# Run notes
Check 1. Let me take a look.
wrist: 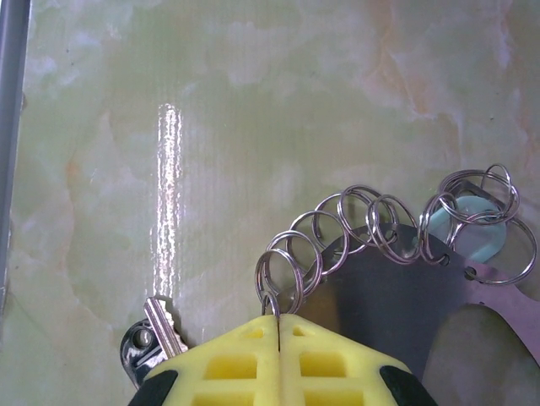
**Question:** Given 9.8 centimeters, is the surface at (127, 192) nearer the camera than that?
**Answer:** No

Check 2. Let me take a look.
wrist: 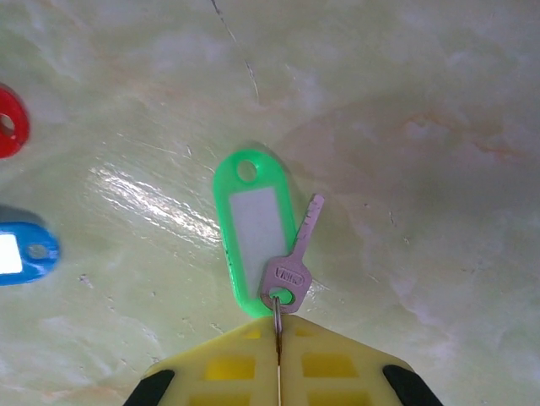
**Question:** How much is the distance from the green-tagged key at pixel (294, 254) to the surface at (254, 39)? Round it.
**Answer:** 6 centimeters

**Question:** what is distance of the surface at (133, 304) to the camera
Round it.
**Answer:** 12 centimeters

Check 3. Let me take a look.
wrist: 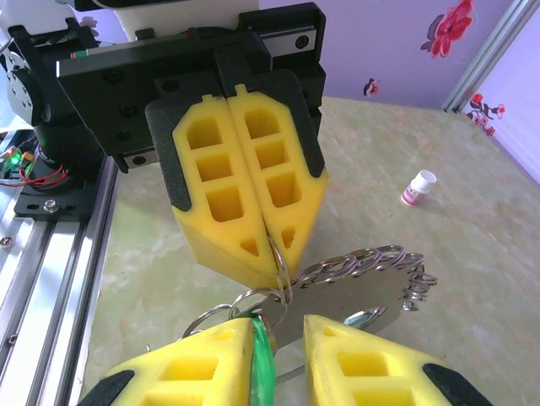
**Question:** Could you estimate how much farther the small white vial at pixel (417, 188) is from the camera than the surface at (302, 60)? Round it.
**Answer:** 32 centimeters

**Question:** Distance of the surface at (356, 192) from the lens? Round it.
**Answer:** 48 centimeters

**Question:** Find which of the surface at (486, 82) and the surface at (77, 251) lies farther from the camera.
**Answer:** The surface at (486, 82)

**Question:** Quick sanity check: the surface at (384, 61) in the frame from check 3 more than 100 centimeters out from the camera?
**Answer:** No

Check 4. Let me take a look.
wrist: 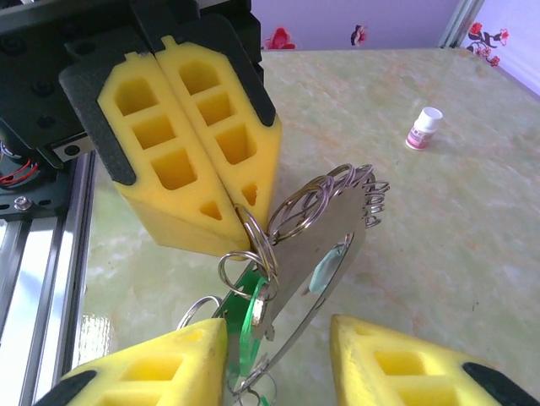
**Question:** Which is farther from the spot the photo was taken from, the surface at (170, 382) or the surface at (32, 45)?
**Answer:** The surface at (32, 45)

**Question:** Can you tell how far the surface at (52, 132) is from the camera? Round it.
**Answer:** 12 centimeters

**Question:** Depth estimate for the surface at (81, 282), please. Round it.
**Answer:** 28 centimeters

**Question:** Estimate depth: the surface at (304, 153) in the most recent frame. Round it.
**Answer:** 41 centimeters

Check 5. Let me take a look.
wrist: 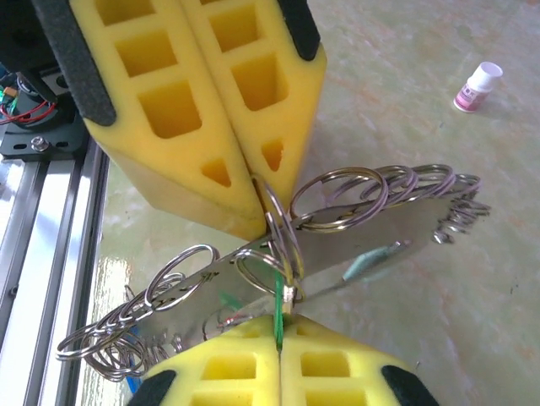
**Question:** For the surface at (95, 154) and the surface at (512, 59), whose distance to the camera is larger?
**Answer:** The surface at (512, 59)

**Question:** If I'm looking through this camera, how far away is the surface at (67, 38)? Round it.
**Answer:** 6 centimeters

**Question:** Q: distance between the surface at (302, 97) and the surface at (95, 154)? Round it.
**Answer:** 30 centimeters

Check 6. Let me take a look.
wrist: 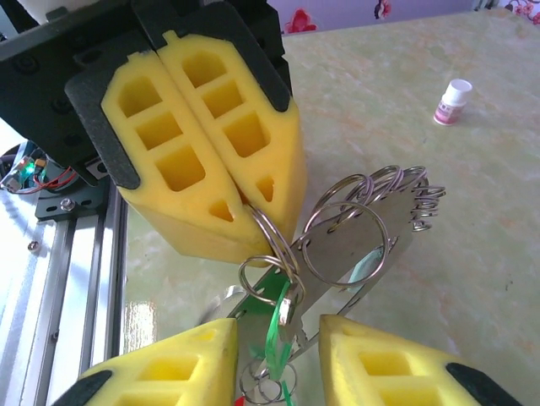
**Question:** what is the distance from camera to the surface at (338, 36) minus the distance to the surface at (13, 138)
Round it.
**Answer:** 14 centimeters

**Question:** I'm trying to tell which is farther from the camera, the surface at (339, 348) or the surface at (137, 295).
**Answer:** The surface at (137, 295)

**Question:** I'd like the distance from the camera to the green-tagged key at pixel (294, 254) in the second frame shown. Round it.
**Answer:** 10 centimeters

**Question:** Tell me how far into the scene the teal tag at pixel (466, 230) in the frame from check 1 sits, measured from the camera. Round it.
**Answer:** 11 centimeters

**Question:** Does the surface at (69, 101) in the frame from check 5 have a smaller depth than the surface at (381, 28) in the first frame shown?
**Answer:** No

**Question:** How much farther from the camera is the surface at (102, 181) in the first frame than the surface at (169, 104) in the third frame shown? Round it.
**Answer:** 2 centimeters

